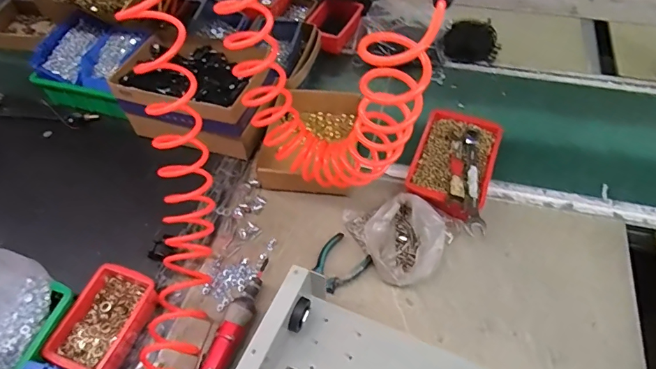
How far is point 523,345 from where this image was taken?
639mm

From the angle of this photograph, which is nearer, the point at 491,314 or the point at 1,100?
the point at 491,314

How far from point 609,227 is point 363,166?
0.455m

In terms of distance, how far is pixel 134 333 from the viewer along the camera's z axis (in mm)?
644

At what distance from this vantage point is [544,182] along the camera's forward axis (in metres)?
0.824

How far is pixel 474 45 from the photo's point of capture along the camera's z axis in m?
1.017

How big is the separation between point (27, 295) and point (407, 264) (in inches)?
22.17

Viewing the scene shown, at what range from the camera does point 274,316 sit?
1.832 ft

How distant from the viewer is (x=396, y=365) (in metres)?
0.600

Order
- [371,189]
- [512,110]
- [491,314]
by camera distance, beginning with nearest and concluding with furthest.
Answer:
[491,314]
[371,189]
[512,110]

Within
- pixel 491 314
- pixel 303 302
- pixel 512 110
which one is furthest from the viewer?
pixel 512 110

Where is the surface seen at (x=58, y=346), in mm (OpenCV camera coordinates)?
(-381, 228, 618)

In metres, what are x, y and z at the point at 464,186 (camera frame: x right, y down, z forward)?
(0.226, 0.004, 0.724)

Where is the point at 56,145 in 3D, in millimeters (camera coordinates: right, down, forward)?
(-557, -81, 897)

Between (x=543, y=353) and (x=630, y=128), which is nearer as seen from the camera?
(x=543, y=353)

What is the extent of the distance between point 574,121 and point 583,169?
0.126m

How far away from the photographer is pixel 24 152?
2.941ft

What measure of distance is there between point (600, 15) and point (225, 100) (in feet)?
1.980

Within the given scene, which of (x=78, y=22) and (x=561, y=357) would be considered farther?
(x=78, y=22)

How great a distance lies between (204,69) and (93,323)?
494mm

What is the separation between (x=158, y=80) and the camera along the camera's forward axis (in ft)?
2.855

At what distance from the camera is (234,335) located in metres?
0.639

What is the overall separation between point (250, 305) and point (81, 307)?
9.74 inches
